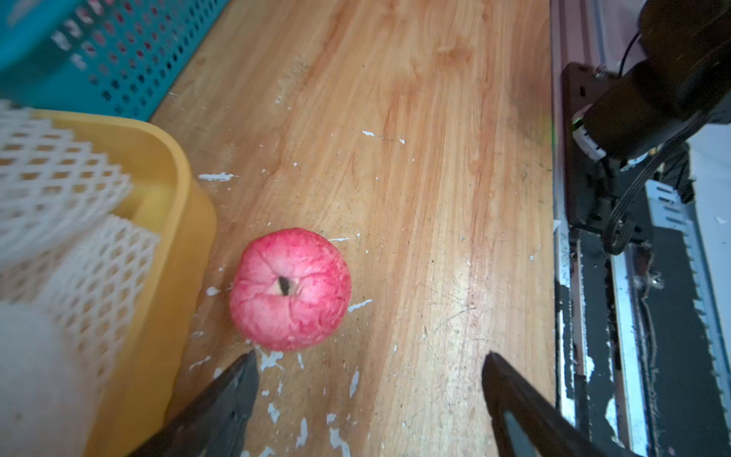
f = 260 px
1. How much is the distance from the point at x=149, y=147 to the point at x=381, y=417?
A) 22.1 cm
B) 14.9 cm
A
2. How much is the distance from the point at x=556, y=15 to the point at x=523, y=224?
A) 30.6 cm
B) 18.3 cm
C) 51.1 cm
A
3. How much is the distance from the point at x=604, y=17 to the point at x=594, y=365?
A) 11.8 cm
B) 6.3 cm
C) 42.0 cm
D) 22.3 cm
C
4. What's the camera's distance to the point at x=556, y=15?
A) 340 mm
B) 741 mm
A
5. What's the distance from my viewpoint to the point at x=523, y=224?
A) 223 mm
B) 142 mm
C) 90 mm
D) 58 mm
A
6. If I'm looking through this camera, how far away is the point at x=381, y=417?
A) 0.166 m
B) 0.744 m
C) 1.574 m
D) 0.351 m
A
